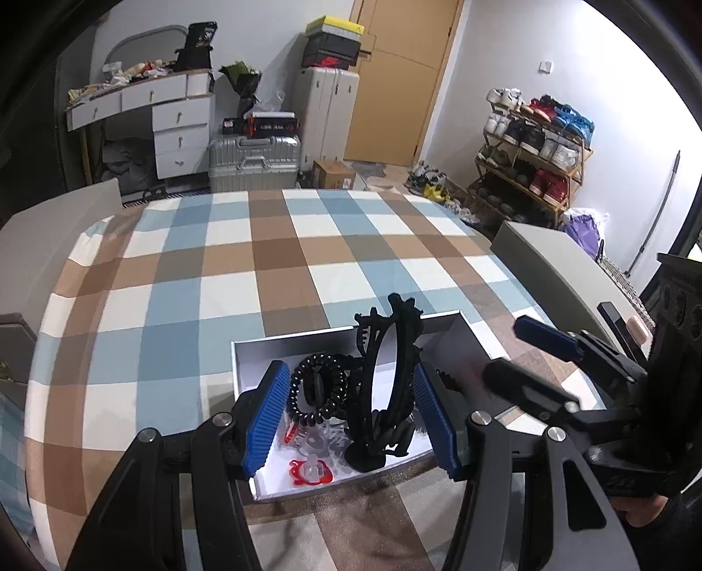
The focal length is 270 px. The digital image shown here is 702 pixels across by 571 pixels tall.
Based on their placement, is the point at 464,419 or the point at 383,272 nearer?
the point at 464,419

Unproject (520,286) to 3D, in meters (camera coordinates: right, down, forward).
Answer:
(0.286, -0.024, 0.394)

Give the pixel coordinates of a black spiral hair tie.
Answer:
[316,391]

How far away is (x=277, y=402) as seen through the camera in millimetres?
96

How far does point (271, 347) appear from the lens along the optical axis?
16.8 centimetres

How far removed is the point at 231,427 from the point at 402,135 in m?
2.493

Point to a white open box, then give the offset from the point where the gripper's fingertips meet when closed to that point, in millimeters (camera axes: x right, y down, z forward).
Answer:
[281, 347], offset (-46, -4, 41)

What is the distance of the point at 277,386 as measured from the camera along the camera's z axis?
99mm

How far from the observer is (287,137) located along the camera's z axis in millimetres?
1151

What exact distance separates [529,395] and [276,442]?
0.166m

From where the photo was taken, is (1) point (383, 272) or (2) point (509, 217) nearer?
(1) point (383, 272)

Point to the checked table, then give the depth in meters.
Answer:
[263, 264], 0.307 meters

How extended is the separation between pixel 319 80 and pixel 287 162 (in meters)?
0.521

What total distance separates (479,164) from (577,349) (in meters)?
1.666

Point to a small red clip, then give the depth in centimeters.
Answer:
(307, 472), 15.6 centimeters

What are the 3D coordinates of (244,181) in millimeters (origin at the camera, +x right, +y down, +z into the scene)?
(-535, -595, 1185)

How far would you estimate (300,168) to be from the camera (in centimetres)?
146.3

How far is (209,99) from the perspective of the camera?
985 millimetres

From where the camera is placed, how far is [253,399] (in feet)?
0.280

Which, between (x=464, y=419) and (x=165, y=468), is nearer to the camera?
(x=165, y=468)

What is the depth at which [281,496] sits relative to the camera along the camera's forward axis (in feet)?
0.326
